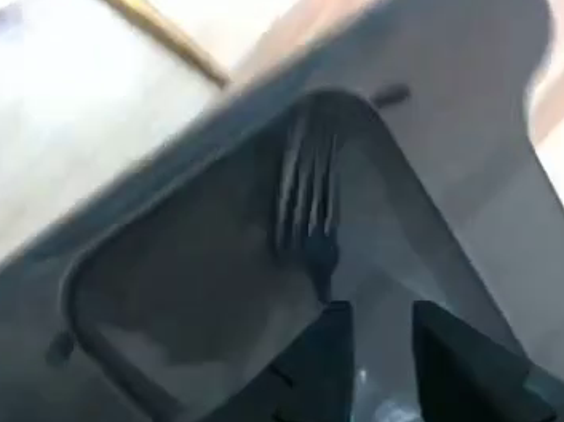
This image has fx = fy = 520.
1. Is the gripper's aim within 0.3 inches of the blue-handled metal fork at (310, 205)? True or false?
False.
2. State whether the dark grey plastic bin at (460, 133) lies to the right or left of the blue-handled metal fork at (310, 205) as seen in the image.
Right.
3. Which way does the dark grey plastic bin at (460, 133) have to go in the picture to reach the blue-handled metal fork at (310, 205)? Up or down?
Down.
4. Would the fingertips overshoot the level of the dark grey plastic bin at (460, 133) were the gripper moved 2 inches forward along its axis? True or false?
False.
